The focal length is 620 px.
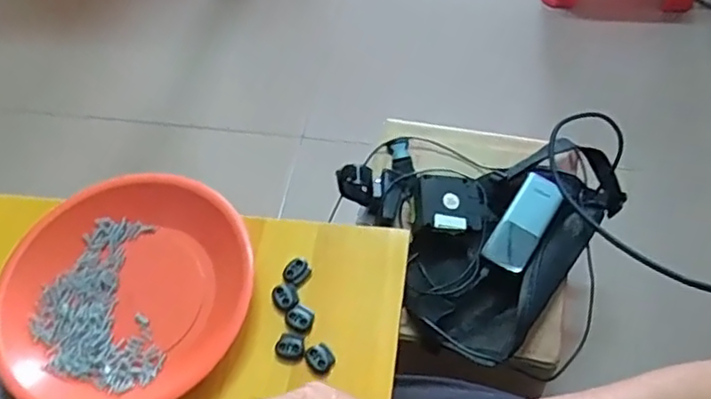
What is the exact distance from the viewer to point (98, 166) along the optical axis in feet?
4.380

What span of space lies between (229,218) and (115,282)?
4.08 inches

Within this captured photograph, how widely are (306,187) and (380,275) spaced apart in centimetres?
82.1

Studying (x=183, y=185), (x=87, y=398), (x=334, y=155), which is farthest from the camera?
(x=334, y=155)

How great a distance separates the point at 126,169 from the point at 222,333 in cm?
95.8

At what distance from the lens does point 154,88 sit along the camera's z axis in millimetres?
2139

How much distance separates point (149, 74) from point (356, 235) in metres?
1.816

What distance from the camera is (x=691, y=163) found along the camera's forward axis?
1.281m

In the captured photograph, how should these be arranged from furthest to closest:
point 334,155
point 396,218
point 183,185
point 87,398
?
point 334,155, point 396,218, point 183,185, point 87,398

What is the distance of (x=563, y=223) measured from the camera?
0.737 metres

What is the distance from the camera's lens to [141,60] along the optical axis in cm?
208.6

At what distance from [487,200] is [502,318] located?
0.166 m

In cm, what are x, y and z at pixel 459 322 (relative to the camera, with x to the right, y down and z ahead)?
(12.6, 14.9, 74.5)

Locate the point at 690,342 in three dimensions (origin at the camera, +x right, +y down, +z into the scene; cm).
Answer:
(50.6, 21.6, 91.4)

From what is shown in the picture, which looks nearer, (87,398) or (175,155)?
(87,398)

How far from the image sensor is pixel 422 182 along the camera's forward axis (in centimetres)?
76.7

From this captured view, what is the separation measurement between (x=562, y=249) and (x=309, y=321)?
0.389 metres

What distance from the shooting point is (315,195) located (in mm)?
1298

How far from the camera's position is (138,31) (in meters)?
2.024

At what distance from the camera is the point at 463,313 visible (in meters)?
0.744

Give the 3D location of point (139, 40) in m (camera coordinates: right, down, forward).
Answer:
(-0.703, -0.519, 2.045)

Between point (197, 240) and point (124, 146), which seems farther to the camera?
point (124, 146)
